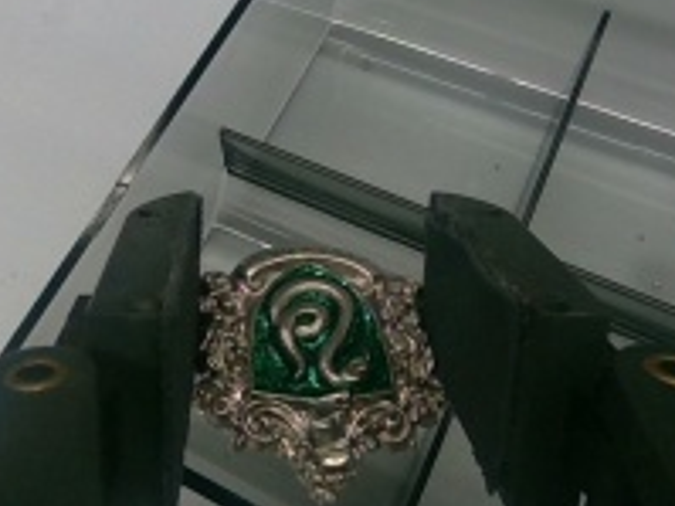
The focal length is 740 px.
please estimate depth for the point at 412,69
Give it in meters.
~0.18 m.

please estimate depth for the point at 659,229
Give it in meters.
~0.16 m.

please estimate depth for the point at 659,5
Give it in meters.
~0.16 m.

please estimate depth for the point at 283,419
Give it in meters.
~0.09 m.

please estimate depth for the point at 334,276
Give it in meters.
~0.10 m.

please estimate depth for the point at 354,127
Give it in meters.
~0.17 m.

